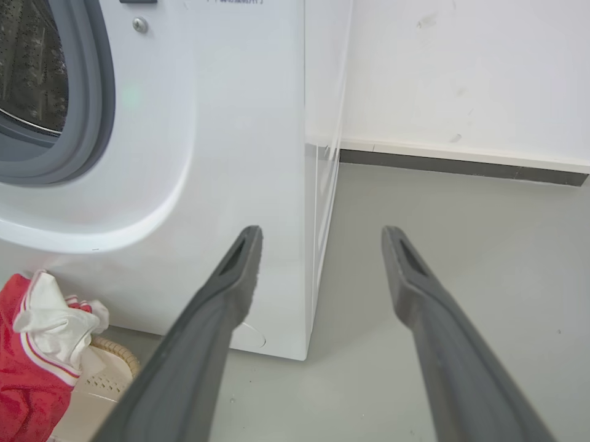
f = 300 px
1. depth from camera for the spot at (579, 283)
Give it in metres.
About 0.554 metres.
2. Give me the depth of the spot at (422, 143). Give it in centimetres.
Depth: 80.6 centimetres.
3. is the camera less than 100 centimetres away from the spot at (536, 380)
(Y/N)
Y
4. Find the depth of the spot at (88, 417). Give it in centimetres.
The depth is 38.4 centimetres.
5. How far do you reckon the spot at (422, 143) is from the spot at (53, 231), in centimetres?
It comes to 80.3 centimetres.
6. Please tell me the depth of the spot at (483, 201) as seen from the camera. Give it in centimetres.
74.6 centimetres from the camera.
